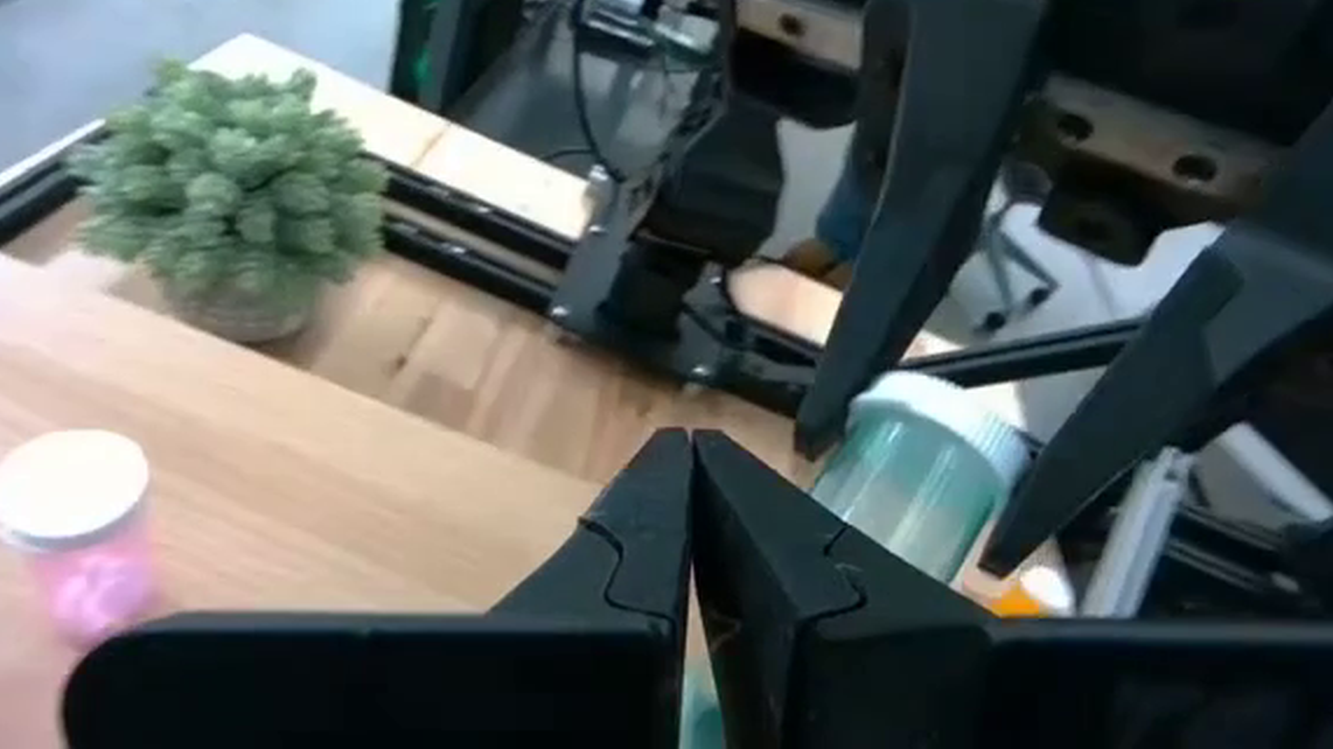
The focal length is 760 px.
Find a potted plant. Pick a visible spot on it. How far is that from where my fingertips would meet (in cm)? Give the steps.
Where the fingertips would meet: at (702, 467), depth ≈ 11.0 cm
Potted plant: at (236, 185), depth ≈ 36.0 cm
Forward = object depth - fingertip depth = 36.0 - 11.0 = 25.0 cm
Right of the fingertips ≈ -20.0 cm
Down from the fingertips ≈ -9.1 cm
Straight-line distance = √(forward² + right² + down²) = √(25.0² + (-20.0)² + (-9.1)²) = 33.3 cm
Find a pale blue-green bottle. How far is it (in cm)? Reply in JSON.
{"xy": [925, 465], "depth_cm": 11.4}
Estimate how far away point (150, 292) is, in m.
0.431
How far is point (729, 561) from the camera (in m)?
0.081
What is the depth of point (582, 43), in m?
2.316
